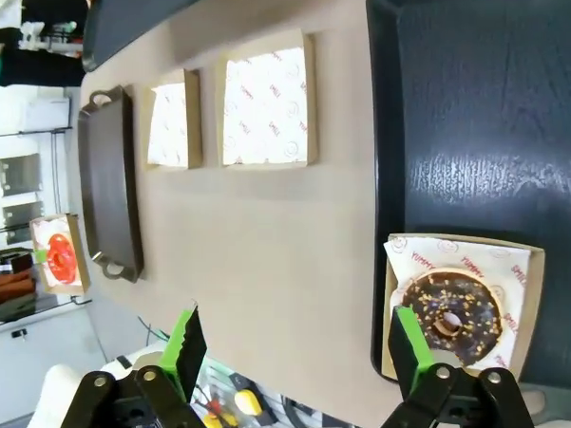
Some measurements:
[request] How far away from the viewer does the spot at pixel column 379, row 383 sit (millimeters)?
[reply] 351 millimeters
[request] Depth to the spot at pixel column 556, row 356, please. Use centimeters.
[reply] 22.1 centimeters
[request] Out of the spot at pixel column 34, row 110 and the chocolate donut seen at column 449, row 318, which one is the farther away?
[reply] The spot at pixel column 34, row 110
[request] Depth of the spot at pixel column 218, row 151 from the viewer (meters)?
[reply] 0.428 meters
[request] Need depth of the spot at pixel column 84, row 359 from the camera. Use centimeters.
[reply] 361.9 centimeters
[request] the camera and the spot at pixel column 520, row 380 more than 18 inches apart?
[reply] No
